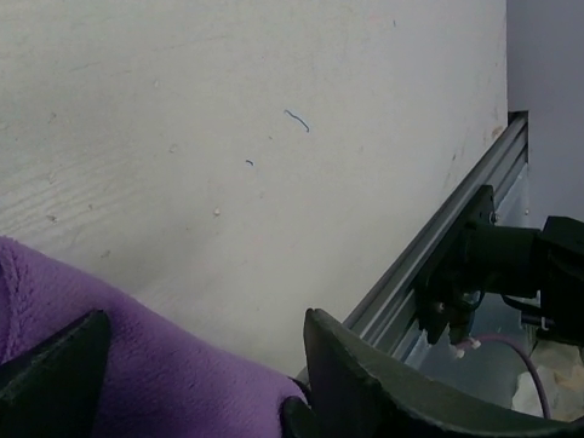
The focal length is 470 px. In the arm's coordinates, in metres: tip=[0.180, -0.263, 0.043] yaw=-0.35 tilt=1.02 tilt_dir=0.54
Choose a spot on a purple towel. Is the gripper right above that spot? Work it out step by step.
Purple towel: pixel (188, 409)
Going straight down, the gripper lands at: (131, 295)
Offset right in the image: about -0.004 m
Offset up in the image: about -0.031 m
Image right, in the arm's axes = (cos(yaw), sin(yaw)) = (cos(-0.35), sin(-0.35)) = (0.939, -0.343)
Image up, in the arm's axes = (-sin(yaw), cos(yaw)) = (0.343, 0.939)
Move = offset right * image right + offset up * image up = -0.004 * (0.939, -0.343) + (-0.031) * (0.343, 0.939) = (-0.014, -0.028) m
New position = tip + move = (0.180, -0.263) + (-0.014, -0.028) = (0.166, -0.291) m
Distance to move = sqrt((-0.014)^2 + (-0.028)^2) = 0.031 m
Lined up (within 0.02 m)? 0.031 >= 0.02, so no
